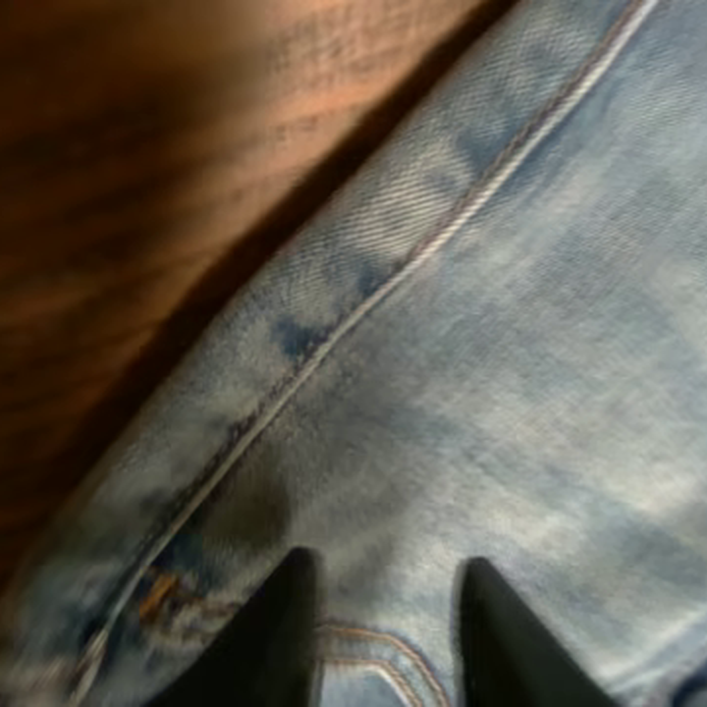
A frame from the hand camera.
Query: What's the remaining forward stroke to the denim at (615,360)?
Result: 3.7 cm in the pointing direction.
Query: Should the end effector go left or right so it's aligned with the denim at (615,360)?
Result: My answer: right.
